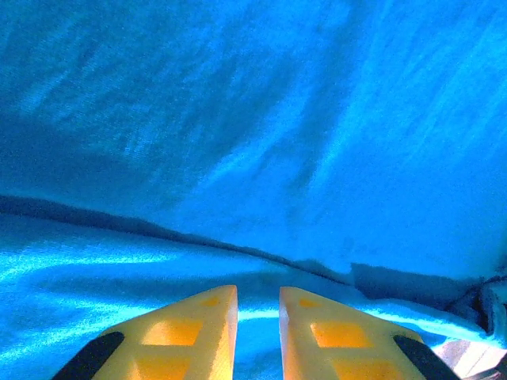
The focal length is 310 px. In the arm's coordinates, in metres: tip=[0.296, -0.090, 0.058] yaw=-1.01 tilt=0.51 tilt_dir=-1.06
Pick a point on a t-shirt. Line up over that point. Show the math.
T-shirt: at (238, 119)
Where the gripper would land: (206, 227)
Offset right in the picture ≈ 0.017 m
Offset up in the picture ≈ 0.044 m
Picture right, in the arm's axes = (cos(yaw), sin(yaw)) = (cos(-1.01), sin(-1.01)) = (0.532, -0.847)
Picture up, in the arm's axes = (-sin(yaw), cos(yaw)) = (0.847, 0.532)
Move = offset right * picture right + offset up * picture up = 0.017 * (0.532, -0.847) + 0.044 * (0.847, 0.532) = (0.046, 0.009) m
New position = tip + move = (0.296, -0.090) + (0.046, 0.009) = (0.342, -0.081) m
Distance to move = sqrt(0.046^2 + 0.009^2) = 0.047 m
Lined up to begin with (within 0.02 m)? 0.047 >= 0.02, so no
